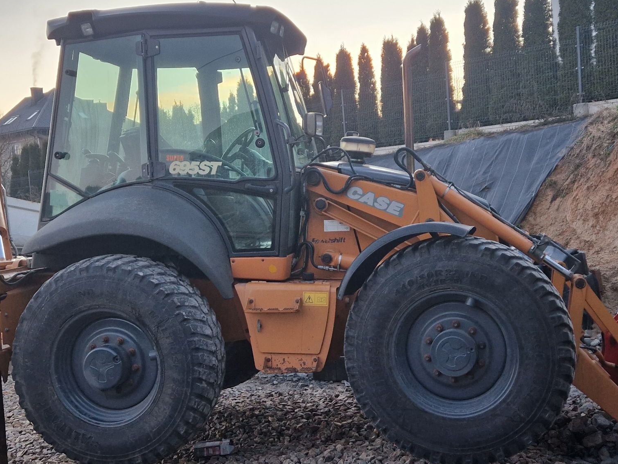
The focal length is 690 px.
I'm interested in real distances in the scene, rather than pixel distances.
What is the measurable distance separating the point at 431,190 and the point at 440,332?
0.87m

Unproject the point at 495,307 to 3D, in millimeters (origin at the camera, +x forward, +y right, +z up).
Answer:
(3308, 911, -370)

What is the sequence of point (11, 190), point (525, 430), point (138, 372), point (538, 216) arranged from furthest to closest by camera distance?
point (11, 190)
point (538, 216)
point (138, 372)
point (525, 430)

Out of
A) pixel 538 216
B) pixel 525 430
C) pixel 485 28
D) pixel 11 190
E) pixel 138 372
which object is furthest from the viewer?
pixel 11 190

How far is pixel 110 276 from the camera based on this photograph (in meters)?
3.74

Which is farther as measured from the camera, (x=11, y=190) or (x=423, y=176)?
(x=11, y=190)

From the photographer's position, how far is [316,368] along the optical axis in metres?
3.80

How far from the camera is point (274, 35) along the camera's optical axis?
4.21m

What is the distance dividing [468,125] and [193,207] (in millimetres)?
11222

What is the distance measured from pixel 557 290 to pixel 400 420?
1.09 m

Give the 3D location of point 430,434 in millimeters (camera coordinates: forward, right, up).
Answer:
(3318, 595, -990)

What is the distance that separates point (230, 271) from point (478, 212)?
4.81ft

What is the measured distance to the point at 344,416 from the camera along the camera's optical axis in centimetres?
450

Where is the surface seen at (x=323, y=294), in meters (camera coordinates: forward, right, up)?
(3.78, 0.08, -0.35)

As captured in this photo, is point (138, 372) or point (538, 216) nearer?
point (138, 372)

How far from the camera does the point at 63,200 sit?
4291mm

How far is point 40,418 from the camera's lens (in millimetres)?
3787

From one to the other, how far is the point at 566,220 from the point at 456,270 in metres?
7.08

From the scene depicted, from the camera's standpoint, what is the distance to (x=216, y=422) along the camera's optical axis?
4.65 m

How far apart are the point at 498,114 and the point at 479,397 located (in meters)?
11.2

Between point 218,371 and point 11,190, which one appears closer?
point 218,371

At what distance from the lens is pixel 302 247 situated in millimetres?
4110

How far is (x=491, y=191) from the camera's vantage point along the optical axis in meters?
10.9
